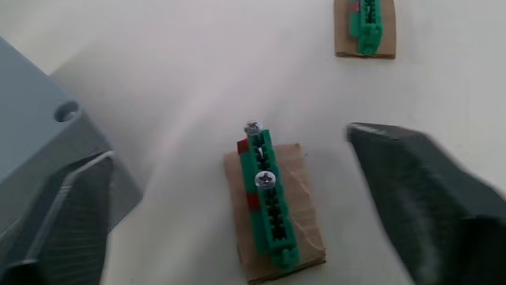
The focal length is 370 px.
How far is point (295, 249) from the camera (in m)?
0.114
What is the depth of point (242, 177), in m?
0.139
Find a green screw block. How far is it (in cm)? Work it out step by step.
Pixel: (270, 211)
Opposite edges: (249, 136), (282, 269)
Span in the image = sqrt((282 - 249)**2 + (269 - 136)**2) = 137 px
Physical span ~ 4.5 cm
Distance from the camera = focal length * physical span / span in the image = 370 * 4.5 / 137 = 12.2 cm
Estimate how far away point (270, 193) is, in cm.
12.2
